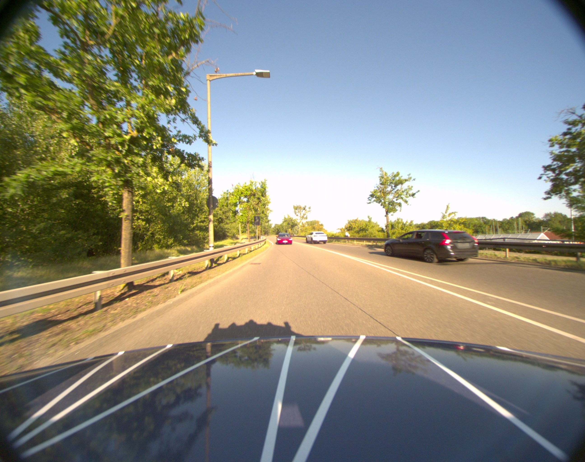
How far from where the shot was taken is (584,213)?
10036 mm

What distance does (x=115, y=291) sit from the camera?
3712 mm

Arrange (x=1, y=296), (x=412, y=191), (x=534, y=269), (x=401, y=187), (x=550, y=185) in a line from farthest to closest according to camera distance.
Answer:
(x=401, y=187), (x=412, y=191), (x=550, y=185), (x=534, y=269), (x=1, y=296)

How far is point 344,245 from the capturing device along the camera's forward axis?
23.5 m

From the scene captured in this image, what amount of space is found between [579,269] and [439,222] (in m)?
10.2

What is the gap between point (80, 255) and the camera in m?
9.00

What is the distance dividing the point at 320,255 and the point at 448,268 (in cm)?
733

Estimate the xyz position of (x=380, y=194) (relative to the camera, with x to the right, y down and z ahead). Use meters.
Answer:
(7.52, -3.39, 17.83)

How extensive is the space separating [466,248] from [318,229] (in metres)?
51.8

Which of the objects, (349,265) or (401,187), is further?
(401,187)

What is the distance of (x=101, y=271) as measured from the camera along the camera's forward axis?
814cm

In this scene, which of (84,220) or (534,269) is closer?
(534,269)

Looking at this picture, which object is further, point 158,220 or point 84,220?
point 158,220

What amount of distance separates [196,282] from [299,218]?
58.7 metres

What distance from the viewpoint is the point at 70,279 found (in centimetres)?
674

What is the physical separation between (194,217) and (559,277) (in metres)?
20.4

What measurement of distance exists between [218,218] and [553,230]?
3205 centimetres

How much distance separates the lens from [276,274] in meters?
8.08

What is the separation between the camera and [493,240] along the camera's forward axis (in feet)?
23.4

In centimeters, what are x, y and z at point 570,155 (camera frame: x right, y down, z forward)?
(1102, -311, 817)

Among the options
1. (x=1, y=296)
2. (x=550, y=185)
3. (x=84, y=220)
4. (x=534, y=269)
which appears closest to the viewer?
(x=1, y=296)

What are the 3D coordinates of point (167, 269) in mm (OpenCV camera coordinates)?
(-3087, 896, 5019)

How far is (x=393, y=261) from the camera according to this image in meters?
10.8
